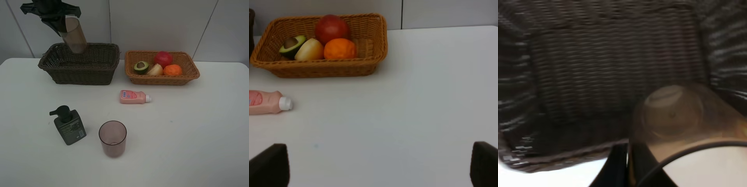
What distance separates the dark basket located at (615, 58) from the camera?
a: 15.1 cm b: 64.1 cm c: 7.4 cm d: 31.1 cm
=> d
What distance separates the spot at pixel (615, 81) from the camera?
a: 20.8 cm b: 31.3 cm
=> b
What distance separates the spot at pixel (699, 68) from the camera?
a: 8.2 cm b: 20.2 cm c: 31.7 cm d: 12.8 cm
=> c
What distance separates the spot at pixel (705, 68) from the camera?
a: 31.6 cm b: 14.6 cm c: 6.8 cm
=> a
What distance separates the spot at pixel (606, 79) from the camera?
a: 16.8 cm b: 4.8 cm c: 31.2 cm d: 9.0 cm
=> c
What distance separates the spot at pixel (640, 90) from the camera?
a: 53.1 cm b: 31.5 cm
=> b
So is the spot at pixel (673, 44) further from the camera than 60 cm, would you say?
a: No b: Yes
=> a
